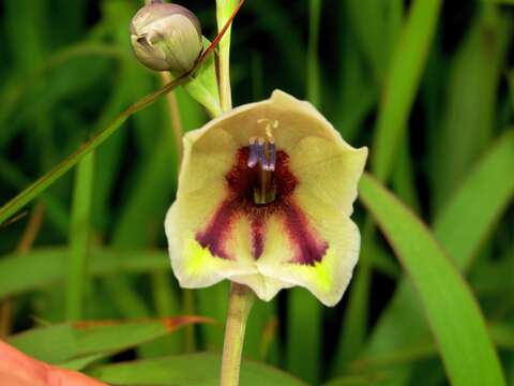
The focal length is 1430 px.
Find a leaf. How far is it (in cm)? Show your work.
Position in the image: (93, 338)
Edge pixels: (12, 344), (209, 321)
Size in the image = √((209 - 12)² + (344 - 321)²) = 198 px
Real size ≈ 4.5 cm
Depth = focal length × real size / size in the image = 1430 × 4.5 / 198 = 32.5 cm
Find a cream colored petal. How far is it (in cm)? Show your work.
Position in the image: (273, 112)
Edge pixels: (195, 133), (329, 122)
Size in the image = √((329 - 195)² + (133 - 122)²) = 134 px
Real size ≈ 2.6 cm
Depth = focal length × real size / size in the image = 1430 × 2.6 / 134 = 27.7 cm
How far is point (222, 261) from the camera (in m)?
0.281
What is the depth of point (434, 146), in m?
0.492
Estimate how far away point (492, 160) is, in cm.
41.8
